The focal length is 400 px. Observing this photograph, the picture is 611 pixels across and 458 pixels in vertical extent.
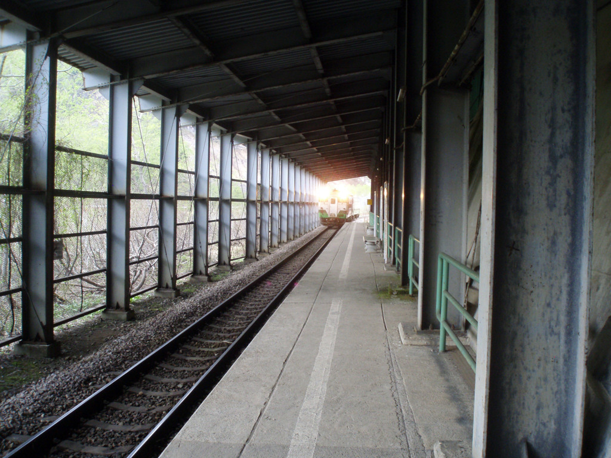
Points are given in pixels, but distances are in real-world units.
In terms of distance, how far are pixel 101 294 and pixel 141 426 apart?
6718mm

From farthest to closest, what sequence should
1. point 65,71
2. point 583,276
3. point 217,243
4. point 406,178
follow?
1. point 217,243
2. point 406,178
3. point 65,71
4. point 583,276

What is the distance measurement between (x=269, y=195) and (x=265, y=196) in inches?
41.7

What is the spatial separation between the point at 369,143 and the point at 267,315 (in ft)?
59.2

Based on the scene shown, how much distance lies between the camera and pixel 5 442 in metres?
3.62

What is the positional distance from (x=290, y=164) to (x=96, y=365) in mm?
19315

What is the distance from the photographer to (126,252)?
8.00 meters

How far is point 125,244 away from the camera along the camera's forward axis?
796 cm

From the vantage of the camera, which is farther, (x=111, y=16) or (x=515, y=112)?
(x=111, y=16)

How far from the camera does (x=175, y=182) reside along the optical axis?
986cm

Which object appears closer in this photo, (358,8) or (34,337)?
(34,337)

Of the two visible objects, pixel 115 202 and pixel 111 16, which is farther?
pixel 115 202

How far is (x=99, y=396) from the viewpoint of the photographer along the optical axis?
174 inches

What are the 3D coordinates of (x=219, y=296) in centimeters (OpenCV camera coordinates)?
(-204, 161, 946)

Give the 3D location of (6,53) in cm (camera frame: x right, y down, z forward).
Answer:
(-445, -261, 592)

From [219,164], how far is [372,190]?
17.7 m

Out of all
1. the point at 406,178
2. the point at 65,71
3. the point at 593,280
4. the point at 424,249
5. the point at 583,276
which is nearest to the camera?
the point at 583,276

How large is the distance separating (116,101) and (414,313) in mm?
6889

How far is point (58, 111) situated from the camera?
339 inches

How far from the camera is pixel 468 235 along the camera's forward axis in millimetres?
5102

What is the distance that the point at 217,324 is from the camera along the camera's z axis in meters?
7.38

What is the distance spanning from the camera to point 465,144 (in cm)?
509

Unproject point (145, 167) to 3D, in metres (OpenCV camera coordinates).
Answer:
(-3.81, -1.47, 9.45)
